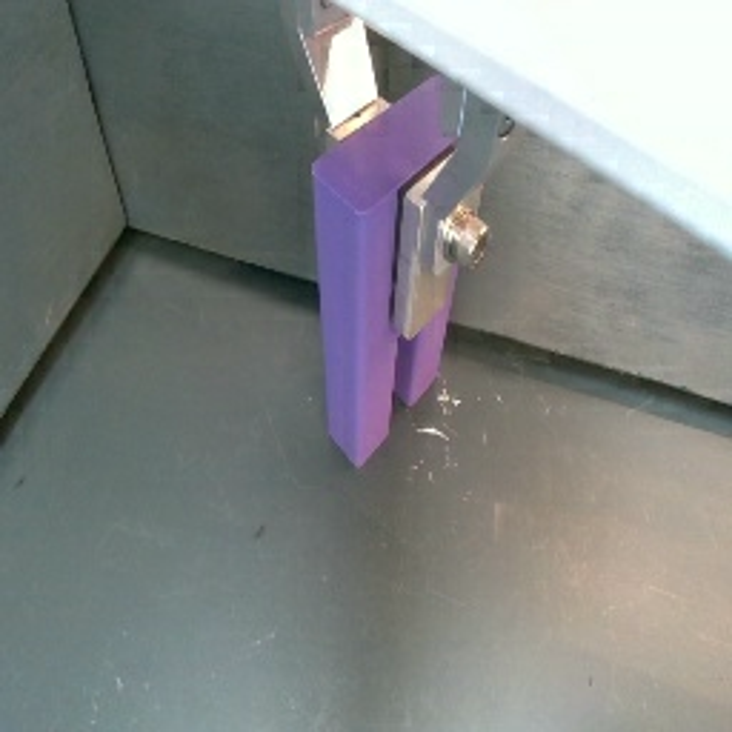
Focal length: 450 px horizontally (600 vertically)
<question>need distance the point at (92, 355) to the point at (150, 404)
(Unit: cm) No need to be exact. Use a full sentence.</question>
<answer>A string stretched from the point at (92, 355) to the point at (150, 404) would measure 4 cm.</answer>
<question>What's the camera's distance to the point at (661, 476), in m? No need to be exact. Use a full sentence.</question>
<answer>The point at (661, 476) has a depth from the camera of 0.19 m.</answer>
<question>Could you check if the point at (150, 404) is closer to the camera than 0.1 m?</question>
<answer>no</answer>
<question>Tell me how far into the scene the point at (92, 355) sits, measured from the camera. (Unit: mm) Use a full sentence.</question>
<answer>In camera coordinates, the point at (92, 355) has a depth of 212 mm.</answer>
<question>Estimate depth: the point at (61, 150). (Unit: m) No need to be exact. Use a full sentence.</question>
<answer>The distance between the lens and the point at (61, 150) is 0.22 m.</answer>
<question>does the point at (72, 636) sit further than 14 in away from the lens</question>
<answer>no</answer>
